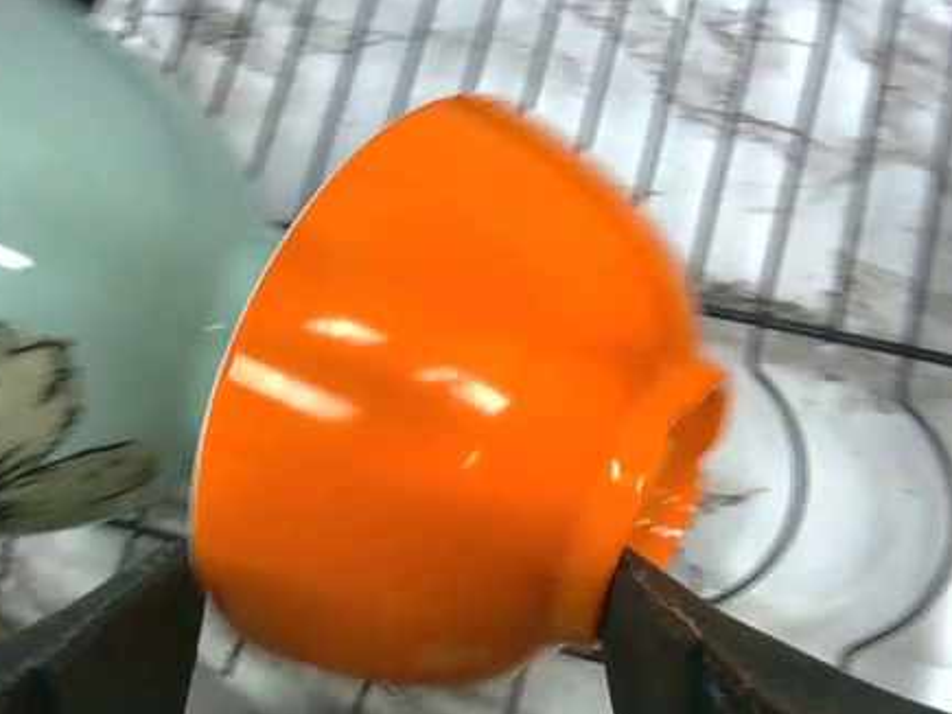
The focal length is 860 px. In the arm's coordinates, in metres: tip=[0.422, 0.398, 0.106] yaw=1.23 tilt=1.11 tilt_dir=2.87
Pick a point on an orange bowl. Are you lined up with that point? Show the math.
Orange bowl: at (469, 397)
Where the gripper would land if lowered straight down: (395, 570)
Offset right in the image: about 0.015 m
Offset up in the image: about 0.022 m
Image right, in the arm's axes = (cos(yaw), sin(yaw)) = (cos(1.23), sin(1.23)) = (0.334, 0.942)
Image up, in the arm's axes = (-sin(yaw), cos(yaw)) = (-0.942, 0.334)
Move = offset right * image right + offset up * image up = 0.015 * (0.334, 0.942) + 0.022 * (-0.942, 0.334) = (-0.016, 0.021) m
Target = tip + move = (0.422, 0.398) + (-0.016, 0.021) = (0.406, 0.419) m
Length of the move = sqrt((-0.016)^2 + 0.021^2) = 0.026 m
Lined up (within 0.02 m)? 0.026 >= 0.02, so no
